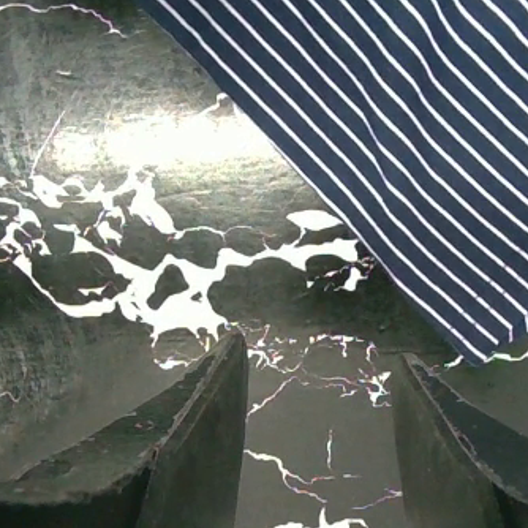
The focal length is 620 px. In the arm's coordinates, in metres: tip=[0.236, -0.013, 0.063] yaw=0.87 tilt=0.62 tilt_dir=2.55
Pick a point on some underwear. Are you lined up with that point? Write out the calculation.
Underwear: pixel (514, 87)
Where the gripper would land, going straight down: (327, 300)
Error right in the picture: about 0.055 m
Error up in the picture: about 0.066 m
Picture right, in the arm's axes = (cos(yaw), sin(yaw)) = (cos(0.87), sin(0.87)) = (0.645, 0.764)
Picture up, in the arm's axes = (-sin(yaw), cos(yaw)) = (-0.764, 0.645)
Move = error right * picture right + error up * picture up = 0.055 * (0.645, 0.764) + 0.066 * (-0.764, 0.645) = (-0.015, 0.085) m
Goal = tip + move = (0.236, -0.013) + (-0.015, 0.085) = (0.221, 0.072) m
Distance to move = sqrt((-0.015)^2 + 0.085^2) = 0.086 m
Lined up (within 0.02 m)? 0.086 >= 0.02, so no
